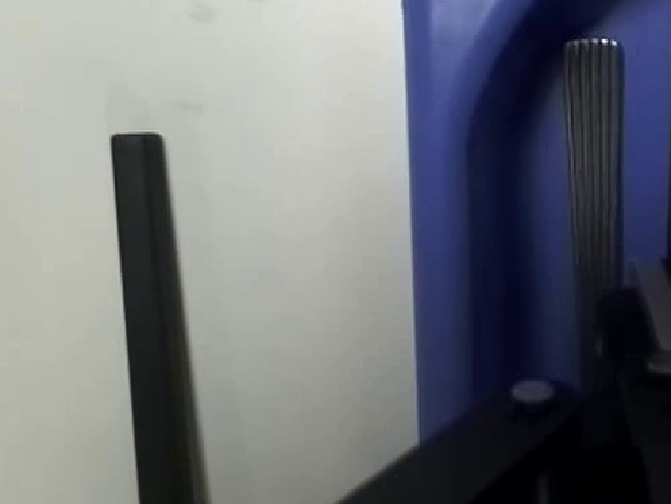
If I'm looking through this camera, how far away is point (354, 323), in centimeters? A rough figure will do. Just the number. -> 23
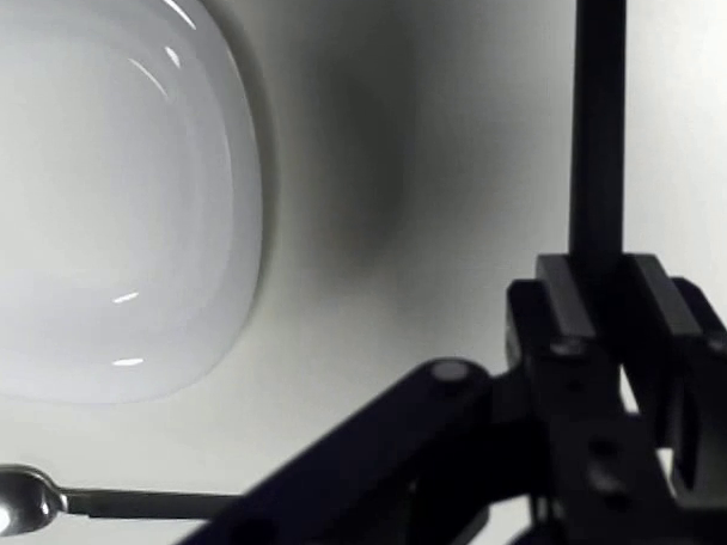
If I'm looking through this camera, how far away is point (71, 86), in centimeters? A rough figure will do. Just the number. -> 40
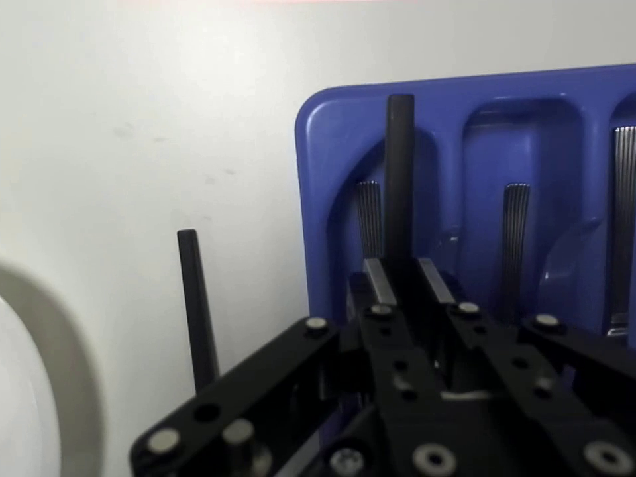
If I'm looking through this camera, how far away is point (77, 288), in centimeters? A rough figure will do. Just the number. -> 28
